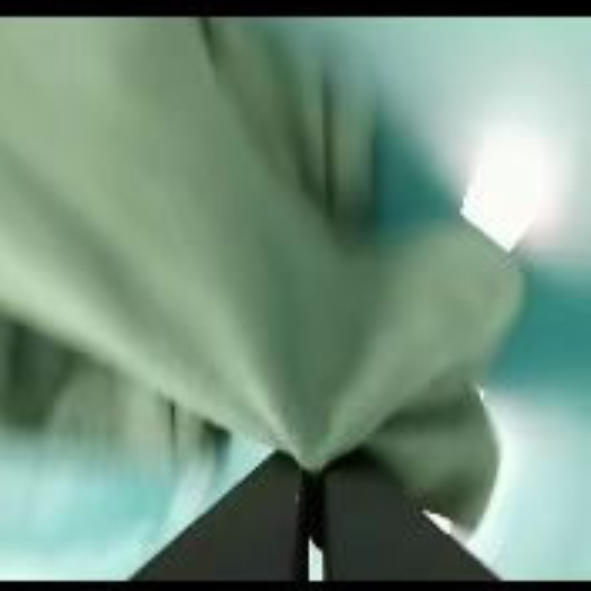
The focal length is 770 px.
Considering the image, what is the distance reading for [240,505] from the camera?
0.415ft

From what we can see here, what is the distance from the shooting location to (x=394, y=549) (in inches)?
4.52

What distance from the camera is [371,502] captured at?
0.133 meters

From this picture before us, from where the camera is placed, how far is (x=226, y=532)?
11.5 centimetres
